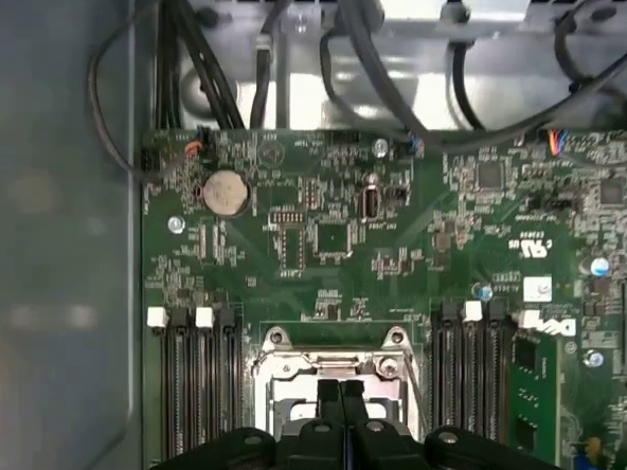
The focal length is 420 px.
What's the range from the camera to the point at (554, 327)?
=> about 19.4 cm
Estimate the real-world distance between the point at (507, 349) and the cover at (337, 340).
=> about 7.7 cm
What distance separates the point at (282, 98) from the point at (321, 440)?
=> about 16.0 cm
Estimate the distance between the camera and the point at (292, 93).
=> about 21.0 cm
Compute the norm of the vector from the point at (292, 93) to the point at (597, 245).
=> about 16.3 cm
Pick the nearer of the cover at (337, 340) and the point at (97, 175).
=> the point at (97, 175)
